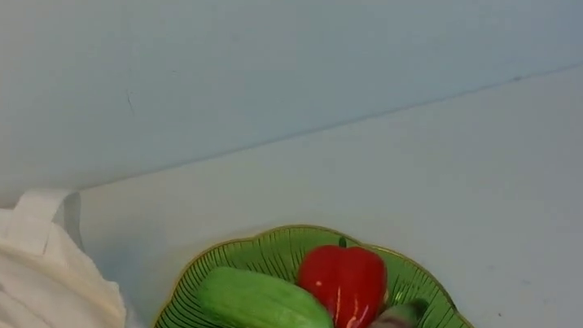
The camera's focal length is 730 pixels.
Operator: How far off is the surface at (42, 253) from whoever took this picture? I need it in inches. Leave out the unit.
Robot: 16.2
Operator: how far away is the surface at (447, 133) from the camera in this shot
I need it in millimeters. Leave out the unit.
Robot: 809
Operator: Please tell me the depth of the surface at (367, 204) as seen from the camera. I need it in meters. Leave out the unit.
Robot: 0.709
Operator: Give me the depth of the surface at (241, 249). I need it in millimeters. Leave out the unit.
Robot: 600
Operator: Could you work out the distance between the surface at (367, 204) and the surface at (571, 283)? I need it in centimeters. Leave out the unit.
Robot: 19.1
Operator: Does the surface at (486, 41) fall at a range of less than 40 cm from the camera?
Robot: No.
